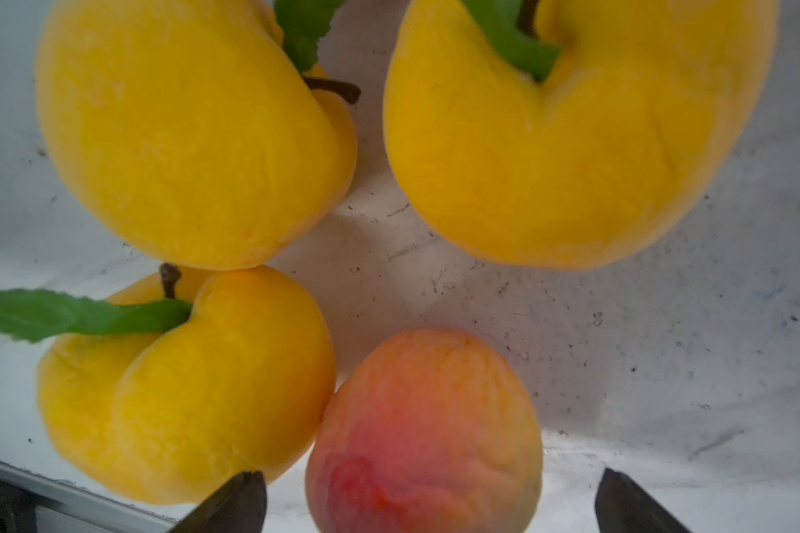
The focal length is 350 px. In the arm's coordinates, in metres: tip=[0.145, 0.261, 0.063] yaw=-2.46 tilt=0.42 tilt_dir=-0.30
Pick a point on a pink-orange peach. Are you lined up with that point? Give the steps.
Pink-orange peach: pixel (425, 459)
Spot straight below the gripper: (434, 491)
Error right in the picture ≈ 0.002 m
Error up in the picture ≈ 0.018 m
Picture right, in the arm's axes = (cos(yaw), sin(yaw)) = (cos(-2.46), sin(-2.46)) = (-0.777, -0.630)
Picture up, in the arm's axes = (-sin(yaw), cos(yaw)) = (0.630, -0.777)
Move = error right × picture right + error up × picture up = 0.002 × (-0.777, -0.630) + 0.018 × (0.630, -0.777) = (0.010, -0.015) m
New position = tip + move = (0.145, 0.261) + (0.010, -0.015) = (0.155, 0.246) m
Length of the move = √(0.010² + (-0.015)²) = 0.018 m
Lined up (within 0.02 m)? 0.018 < 0.02, so yes
